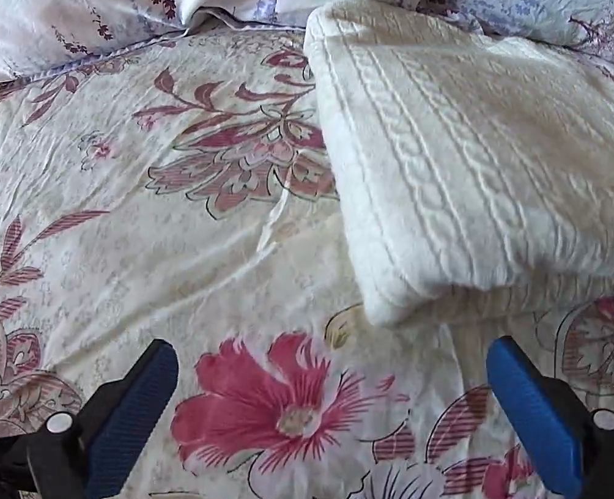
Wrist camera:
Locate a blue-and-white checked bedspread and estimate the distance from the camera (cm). I can't find the blue-and-white checked bedspread in this picture.
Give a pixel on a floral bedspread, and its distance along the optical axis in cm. (91,236), 16.3 centimeters
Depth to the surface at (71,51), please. 25.2 centimeters.
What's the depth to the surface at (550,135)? 13.2 centimeters.
